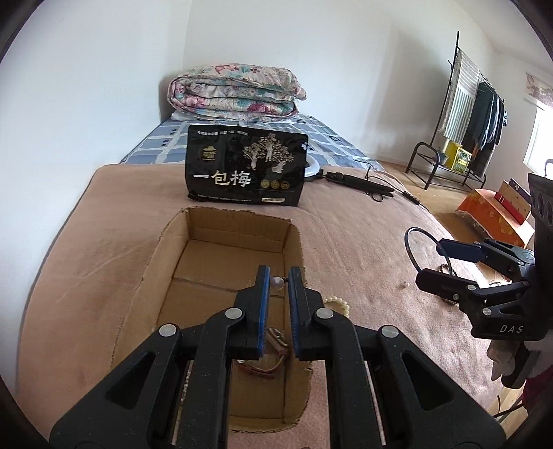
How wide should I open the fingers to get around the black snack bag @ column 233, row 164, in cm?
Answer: 14.8 cm.
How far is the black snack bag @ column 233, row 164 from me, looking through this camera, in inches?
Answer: 15.4 in.
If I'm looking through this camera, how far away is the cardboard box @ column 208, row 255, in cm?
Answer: 30.0 cm.
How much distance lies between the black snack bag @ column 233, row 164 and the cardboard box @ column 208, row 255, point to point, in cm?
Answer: 18.2 cm.
